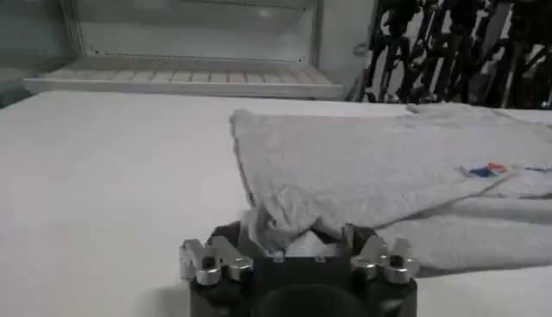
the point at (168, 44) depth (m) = 1.127
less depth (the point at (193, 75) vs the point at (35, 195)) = point at (35, 195)
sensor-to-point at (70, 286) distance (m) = 0.184
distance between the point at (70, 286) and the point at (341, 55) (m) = 0.947
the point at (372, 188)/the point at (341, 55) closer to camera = point at (372, 188)
